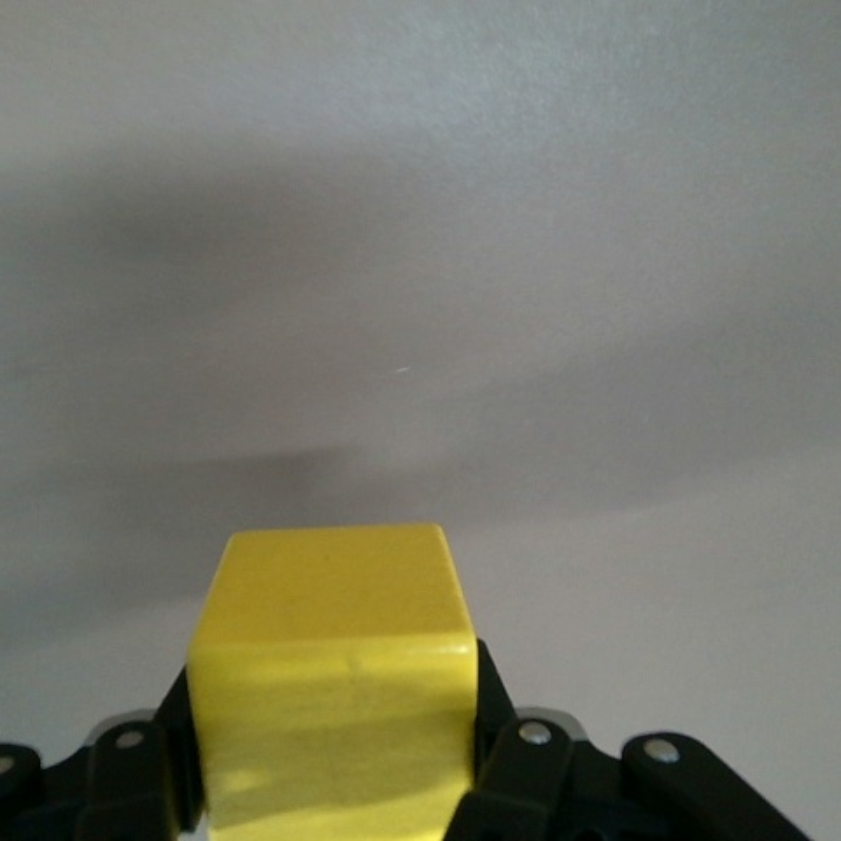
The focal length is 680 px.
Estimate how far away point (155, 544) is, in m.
0.239
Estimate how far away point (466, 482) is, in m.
0.237
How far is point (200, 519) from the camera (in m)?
0.236
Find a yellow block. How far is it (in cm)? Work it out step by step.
Pixel: (335, 647)
Opposite edges: (190, 682), (475, 682)
Size in pixels = 475 - 190 = 285 px
Physical size: about 4.9 cm
Distance = focal length * physical size / size in pixels = 680 * 4.9 / 285 = 11.7 cm
